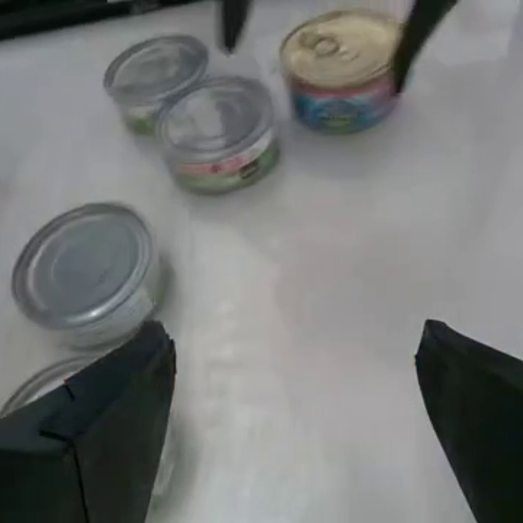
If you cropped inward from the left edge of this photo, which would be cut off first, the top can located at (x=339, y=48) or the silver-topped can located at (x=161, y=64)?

the silver-topped can

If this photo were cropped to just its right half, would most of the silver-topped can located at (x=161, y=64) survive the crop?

no

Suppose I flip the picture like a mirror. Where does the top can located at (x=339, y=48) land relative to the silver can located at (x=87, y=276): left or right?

left

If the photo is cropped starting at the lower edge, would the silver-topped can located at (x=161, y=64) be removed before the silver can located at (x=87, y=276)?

no

